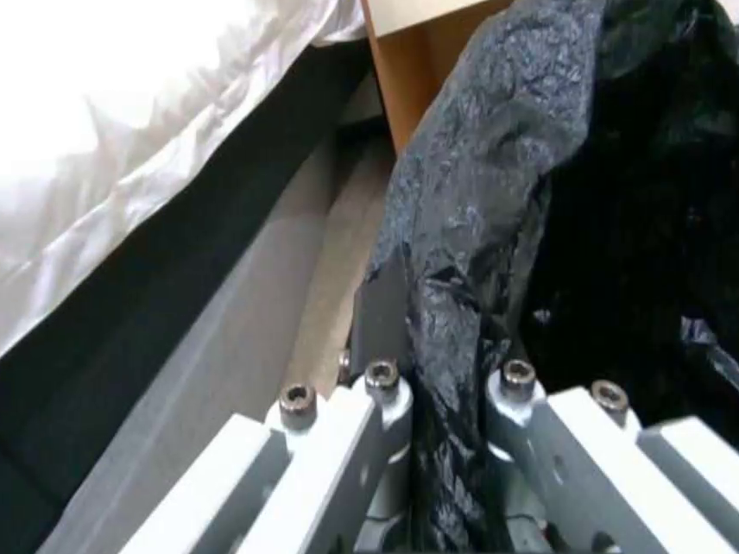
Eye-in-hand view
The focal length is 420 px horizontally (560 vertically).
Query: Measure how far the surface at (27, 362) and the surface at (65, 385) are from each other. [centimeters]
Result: Roughly 3.7 centimeters
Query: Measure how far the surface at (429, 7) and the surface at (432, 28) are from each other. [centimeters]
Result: Roughly 32.9 centimeters
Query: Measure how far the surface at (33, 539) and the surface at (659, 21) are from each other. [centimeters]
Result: Roughly 51.1 centimeters
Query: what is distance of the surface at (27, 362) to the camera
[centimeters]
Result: Roughly 36.1 centimeters
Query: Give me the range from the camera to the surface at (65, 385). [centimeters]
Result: Roughly 39.0 centimeters
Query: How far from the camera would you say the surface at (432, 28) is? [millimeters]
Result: Roughly 1024 millimeters
